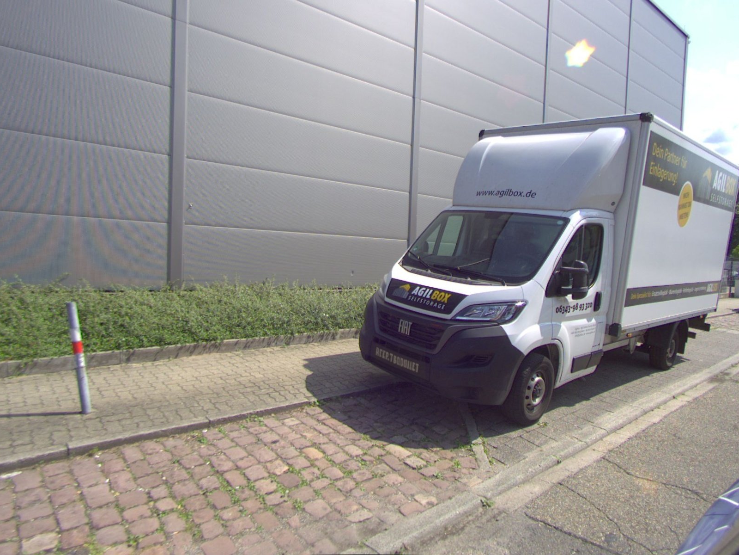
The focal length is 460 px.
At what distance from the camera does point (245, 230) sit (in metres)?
7.81

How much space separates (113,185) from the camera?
658cm

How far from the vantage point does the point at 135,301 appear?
618cm

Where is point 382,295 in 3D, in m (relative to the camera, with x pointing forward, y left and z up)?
(5.12, -0.14, -0.19)

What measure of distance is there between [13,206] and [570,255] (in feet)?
22.2

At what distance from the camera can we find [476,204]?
5.59 metres

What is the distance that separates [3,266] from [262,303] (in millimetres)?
3313

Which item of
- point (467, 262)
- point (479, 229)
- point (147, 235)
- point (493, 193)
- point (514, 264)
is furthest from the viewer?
point (147, 235)

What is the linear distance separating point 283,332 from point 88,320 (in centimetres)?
242

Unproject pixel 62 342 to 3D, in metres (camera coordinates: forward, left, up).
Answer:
(5.10, 3.42, -0.70)

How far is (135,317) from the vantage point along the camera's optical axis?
5767 millimetres

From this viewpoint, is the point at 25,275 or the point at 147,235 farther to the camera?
the point at 147,235

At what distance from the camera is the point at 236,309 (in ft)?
21.7

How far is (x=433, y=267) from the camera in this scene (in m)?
5.09

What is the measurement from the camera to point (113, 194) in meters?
6.60

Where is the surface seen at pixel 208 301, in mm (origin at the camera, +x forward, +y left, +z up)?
(6819, 2386, -350)

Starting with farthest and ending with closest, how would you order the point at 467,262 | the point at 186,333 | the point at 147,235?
1. the point at 147,235
2. the point at 186,333
3. the point at 467,262

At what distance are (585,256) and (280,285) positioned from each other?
489 centimetres

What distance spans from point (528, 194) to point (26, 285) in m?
6.44

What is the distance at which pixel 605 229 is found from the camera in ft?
16.3

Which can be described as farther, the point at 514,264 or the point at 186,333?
the point at 186,333

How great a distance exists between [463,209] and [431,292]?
1595 mm

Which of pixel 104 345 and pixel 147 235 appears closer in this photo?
pixel 104 345
